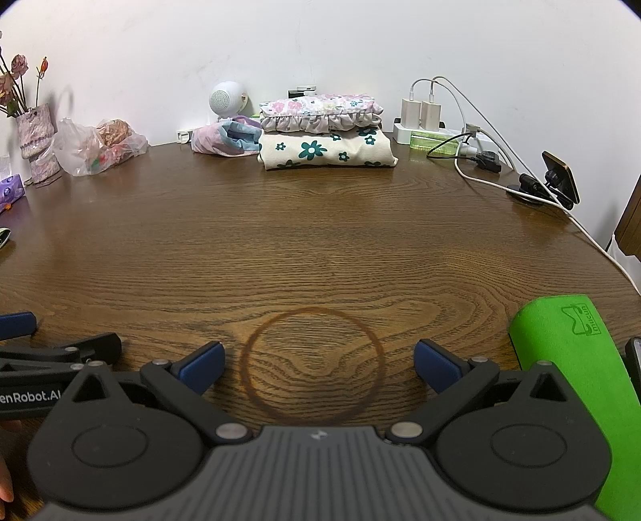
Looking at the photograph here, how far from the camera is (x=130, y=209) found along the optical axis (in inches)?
12.50

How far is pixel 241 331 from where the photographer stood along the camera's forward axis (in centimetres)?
17.1

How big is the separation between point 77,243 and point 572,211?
0.66 m

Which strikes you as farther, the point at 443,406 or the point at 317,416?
the point at 317,416

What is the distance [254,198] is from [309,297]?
0.550 feet

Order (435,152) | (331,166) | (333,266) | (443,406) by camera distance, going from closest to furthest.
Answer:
(443,406) → (333,266) → (331,166) → (435,152)

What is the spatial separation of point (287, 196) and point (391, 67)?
443 mm

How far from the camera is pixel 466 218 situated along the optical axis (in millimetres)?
284

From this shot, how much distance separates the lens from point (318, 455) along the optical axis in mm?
47

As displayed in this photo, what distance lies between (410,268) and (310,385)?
119 millimetres

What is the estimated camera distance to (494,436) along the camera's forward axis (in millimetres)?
46

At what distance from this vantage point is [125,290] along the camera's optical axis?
0.20 meters

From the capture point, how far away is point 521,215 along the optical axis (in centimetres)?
29.5

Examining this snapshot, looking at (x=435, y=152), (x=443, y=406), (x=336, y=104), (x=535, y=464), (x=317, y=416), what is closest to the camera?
(x=535, y=464)

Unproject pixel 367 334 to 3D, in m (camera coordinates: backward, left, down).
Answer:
(-0.169, -0.027, 0.036)

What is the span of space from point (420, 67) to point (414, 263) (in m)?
0.54

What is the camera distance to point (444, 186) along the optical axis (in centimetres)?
35.1

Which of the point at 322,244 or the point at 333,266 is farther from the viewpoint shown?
the point at 322,244

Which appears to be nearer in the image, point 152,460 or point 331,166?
point 152,460

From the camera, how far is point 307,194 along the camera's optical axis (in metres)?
0.32

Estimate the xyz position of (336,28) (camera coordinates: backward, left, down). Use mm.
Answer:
(-470, -31, -511)

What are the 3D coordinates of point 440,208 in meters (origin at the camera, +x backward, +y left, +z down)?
(-0.299, -0.129, -0.069)

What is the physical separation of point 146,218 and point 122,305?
14.7cm
